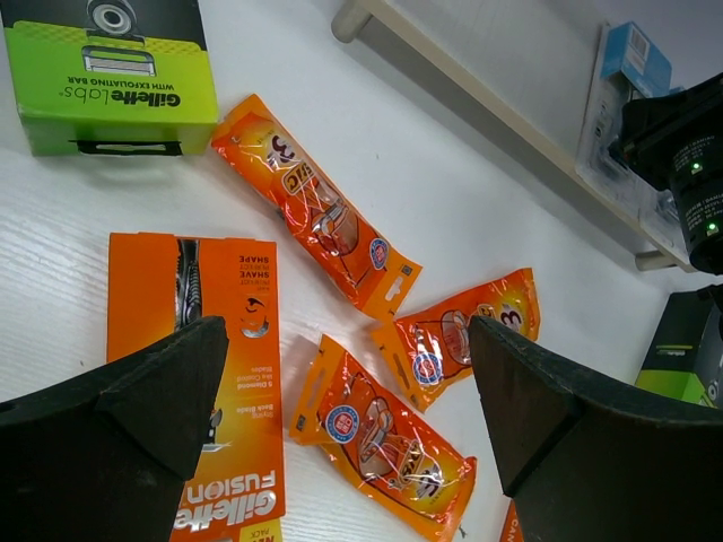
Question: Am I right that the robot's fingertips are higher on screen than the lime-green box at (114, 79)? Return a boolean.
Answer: False

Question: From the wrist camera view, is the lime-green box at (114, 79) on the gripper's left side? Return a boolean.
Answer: True

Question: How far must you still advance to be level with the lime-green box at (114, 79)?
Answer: 148 millimetres

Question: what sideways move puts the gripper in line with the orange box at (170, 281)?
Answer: Left by 107 millimetres

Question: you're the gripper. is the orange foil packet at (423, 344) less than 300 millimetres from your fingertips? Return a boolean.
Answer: True

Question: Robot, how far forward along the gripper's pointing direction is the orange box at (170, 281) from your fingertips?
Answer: 79 millimetres

